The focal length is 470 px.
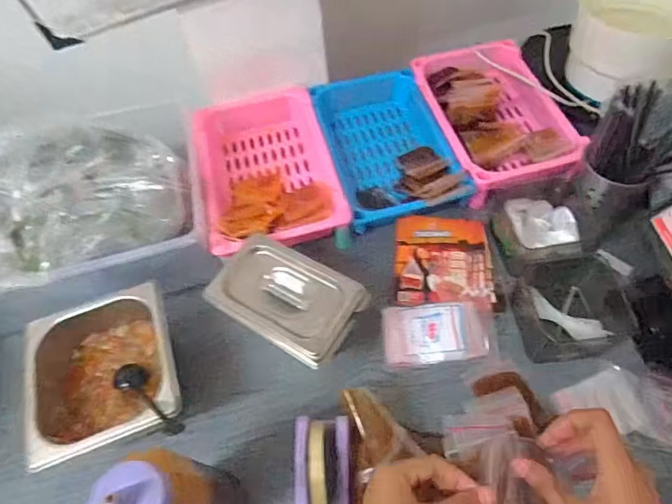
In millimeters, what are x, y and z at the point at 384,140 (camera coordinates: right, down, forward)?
(87, -198, 824)

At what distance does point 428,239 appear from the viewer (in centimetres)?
68.9

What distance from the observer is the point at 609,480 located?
319 mm

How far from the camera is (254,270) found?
23.41 inches

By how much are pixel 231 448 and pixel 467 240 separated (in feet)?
1.39

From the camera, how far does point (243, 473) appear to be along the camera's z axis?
557 mm

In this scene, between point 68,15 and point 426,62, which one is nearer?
point 68,15

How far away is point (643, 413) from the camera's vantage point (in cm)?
55.8

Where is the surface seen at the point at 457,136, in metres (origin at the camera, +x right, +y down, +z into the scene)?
(0.193, -0.183, 0.731)

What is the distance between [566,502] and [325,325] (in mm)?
287

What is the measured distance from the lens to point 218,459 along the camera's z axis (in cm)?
56.7

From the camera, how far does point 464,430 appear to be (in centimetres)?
52.6

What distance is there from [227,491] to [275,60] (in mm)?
627

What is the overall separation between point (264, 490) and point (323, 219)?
350mm

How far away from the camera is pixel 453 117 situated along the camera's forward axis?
74.8 centimetres

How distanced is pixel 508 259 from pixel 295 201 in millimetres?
330

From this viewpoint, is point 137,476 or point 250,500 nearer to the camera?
point 137,476

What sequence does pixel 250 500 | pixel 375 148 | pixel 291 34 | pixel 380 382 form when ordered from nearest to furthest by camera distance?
pixel 250 500, pixel 380 382, pixel 291 34, pixel 375 148

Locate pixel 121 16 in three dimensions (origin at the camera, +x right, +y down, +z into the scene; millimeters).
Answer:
(-289, -318, 647)

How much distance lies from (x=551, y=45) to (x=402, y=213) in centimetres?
47.0

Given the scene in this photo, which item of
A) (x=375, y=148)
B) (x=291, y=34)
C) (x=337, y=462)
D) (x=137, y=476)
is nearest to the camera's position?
(x=137, y=476)

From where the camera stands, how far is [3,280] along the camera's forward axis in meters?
0.57

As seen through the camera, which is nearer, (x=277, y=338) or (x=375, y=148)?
(x=277, y=338)
